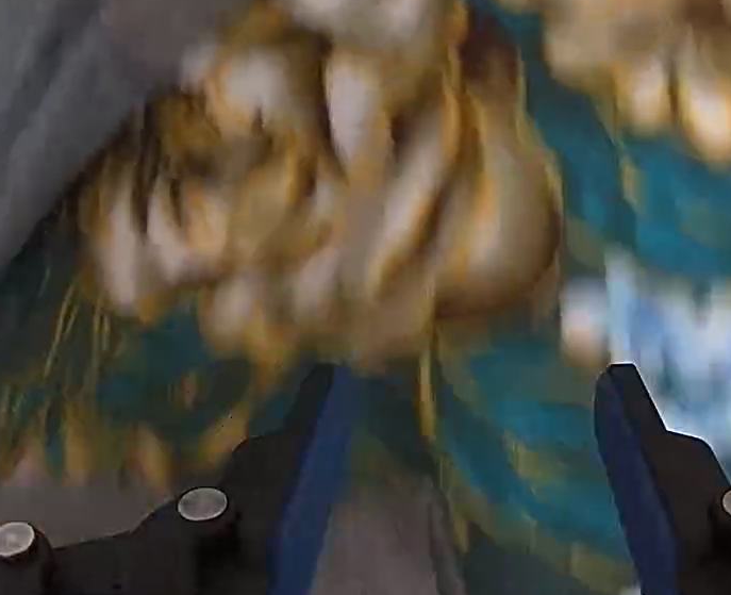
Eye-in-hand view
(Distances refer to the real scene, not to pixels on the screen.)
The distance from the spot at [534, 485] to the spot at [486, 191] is 78 millimeters.
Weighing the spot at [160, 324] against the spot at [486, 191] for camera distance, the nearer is the spot at [486, 191].
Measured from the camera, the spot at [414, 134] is 177 millimeters away.
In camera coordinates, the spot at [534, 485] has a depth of 158 millimeters.
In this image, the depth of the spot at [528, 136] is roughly 164 millimeters.
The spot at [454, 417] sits 167 millimeters from the camera.
